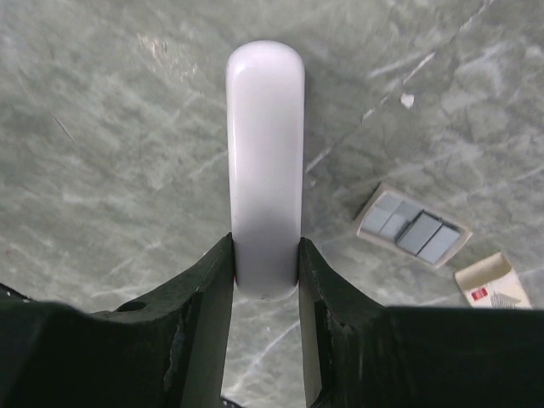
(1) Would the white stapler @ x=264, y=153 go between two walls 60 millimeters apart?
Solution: Yes.
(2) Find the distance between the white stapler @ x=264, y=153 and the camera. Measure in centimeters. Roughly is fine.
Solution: 12 centimeters.
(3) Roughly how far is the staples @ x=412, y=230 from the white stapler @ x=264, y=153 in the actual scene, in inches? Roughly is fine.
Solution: 4 inches.
